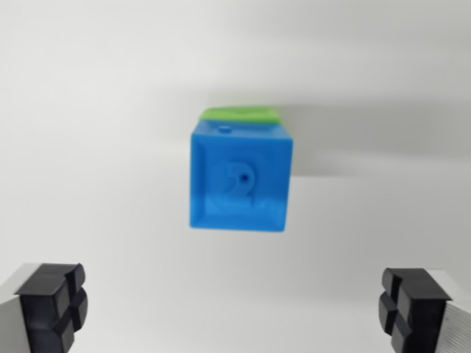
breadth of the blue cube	0.053 meters.
